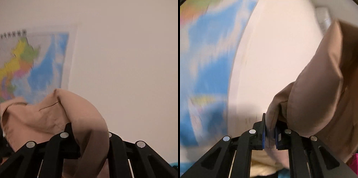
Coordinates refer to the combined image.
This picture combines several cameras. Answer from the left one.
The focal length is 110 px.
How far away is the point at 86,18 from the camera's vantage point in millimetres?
413

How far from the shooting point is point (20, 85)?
49.2 centimetres

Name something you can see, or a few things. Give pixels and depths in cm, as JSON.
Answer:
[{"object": "coloured map", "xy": [21, 71], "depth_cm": 48.6}]

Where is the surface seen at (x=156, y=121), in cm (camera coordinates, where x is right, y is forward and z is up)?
(28.8, 38.7, -13.8)

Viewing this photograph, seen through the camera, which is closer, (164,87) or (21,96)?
(164,87)

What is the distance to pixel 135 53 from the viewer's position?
381 mm

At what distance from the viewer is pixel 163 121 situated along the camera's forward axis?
381 millimetres

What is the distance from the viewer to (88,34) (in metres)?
0.415

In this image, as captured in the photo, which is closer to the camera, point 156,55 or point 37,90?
point 156,55

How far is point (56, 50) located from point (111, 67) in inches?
9.63

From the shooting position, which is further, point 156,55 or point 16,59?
point 16,59

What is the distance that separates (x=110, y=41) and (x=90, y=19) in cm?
13.7

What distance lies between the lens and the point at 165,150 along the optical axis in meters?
0.384

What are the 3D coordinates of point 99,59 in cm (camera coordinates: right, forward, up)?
(4.0, 41.2, 11.2)

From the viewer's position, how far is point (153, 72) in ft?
1.226

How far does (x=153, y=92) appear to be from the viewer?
1.251 feet

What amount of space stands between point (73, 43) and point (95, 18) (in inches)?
6.01

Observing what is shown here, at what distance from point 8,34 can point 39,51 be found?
33.1cm
